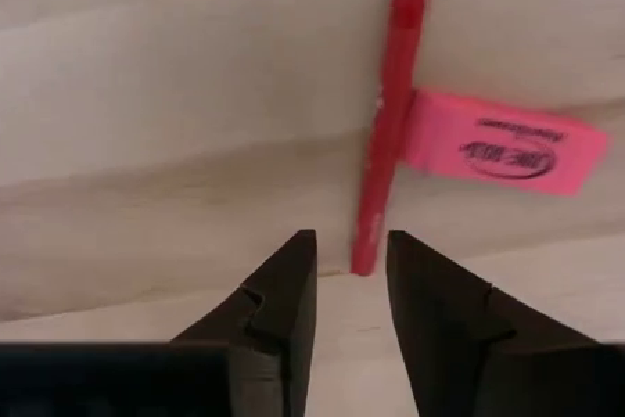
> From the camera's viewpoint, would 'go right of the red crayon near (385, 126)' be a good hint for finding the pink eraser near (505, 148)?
Yes
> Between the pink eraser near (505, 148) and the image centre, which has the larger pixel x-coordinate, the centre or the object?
The object
